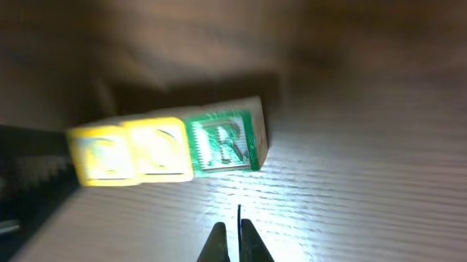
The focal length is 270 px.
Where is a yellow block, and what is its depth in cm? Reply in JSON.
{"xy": [157, 134], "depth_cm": 12.9}
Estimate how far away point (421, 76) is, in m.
0.122
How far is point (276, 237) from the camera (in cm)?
16.3
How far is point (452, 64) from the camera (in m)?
0.118
